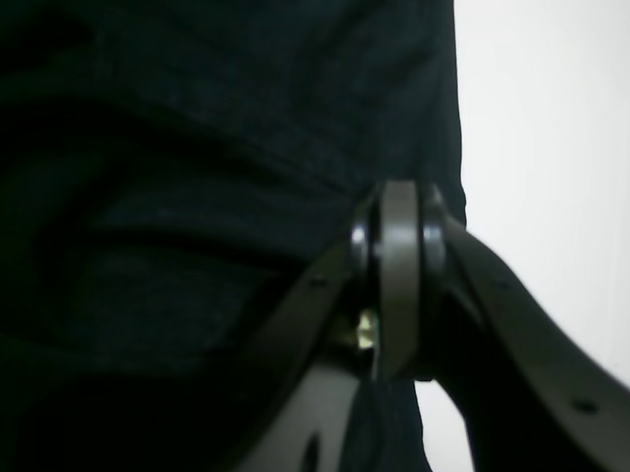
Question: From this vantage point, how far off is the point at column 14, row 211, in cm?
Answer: I'd estimate 17.3 cm.

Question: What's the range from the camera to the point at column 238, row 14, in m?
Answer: 0.210 m.

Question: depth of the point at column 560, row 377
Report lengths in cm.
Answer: The camera is 5.6 cm from the point at column 560, row 377.

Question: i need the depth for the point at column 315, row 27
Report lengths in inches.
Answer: That's 8.9 in.

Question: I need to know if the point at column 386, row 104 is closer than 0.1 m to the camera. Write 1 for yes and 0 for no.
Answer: 0

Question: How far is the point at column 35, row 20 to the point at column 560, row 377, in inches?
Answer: Estimated: 7.8 in.

